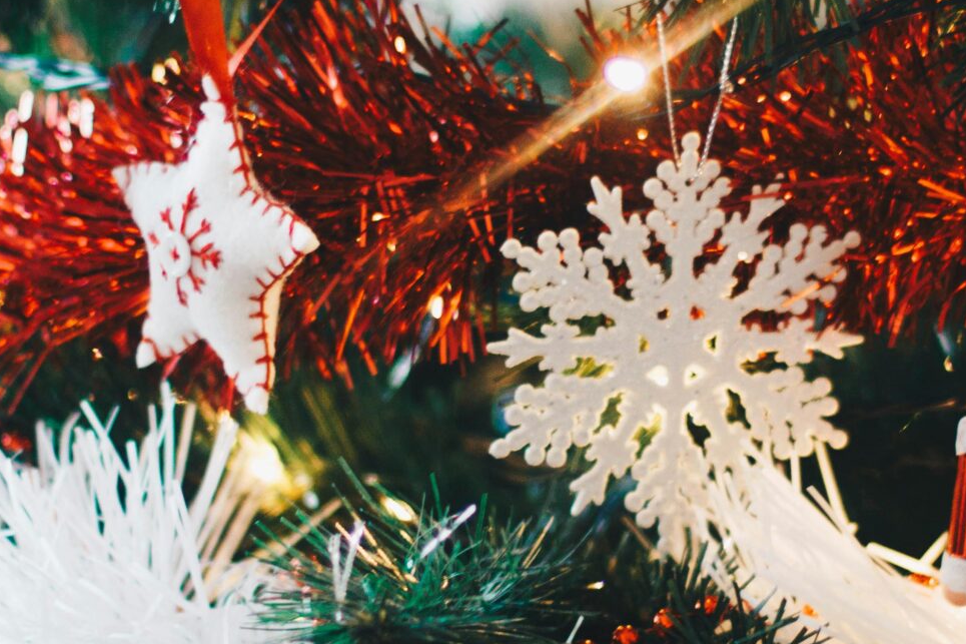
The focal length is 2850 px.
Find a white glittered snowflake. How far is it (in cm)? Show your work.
Pixel: (672, 347)
Endpoints: (580, 505), (764, 197)
Apparent span = √((764 - 580)² + (505 - 197)²) = 359 px
Physical span ≈ 8.3 cm
Depth = focal length × physical span / apparent span = 2850 × 8.3 / 359 = 65.9 cm
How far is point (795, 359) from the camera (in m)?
0.670
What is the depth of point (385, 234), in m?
0.676
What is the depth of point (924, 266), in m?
0.671
